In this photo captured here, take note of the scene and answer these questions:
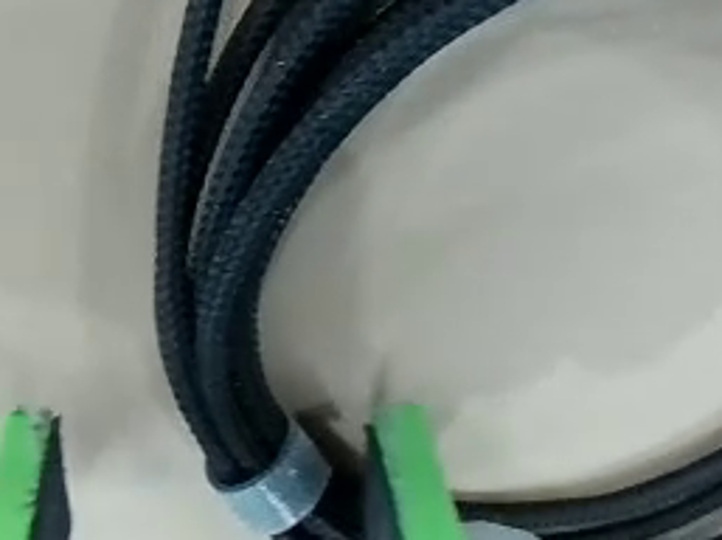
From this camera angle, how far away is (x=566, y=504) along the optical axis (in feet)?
0.561

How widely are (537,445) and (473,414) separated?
14 millimetres

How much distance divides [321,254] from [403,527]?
0.138 ft

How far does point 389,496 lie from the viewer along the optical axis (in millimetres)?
133

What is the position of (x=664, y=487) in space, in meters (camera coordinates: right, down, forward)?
(0.053, 0.038, 0.170)

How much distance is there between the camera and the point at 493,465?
0.550ft

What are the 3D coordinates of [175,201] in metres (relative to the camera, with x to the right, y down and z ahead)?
(-0.024, -0.009, 0.131)

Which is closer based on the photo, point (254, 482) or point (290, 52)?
point (290, 52)

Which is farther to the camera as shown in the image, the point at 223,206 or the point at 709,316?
the point at 709,316

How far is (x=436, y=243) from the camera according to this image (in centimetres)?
14.7

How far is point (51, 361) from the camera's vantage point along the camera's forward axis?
0.491 ft

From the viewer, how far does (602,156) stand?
0.474ft

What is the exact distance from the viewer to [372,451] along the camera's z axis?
148 mm

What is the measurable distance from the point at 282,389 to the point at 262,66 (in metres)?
0.054

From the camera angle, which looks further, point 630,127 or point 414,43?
point 630,127

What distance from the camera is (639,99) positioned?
14.1cm

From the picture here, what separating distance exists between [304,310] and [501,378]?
1.34 inches

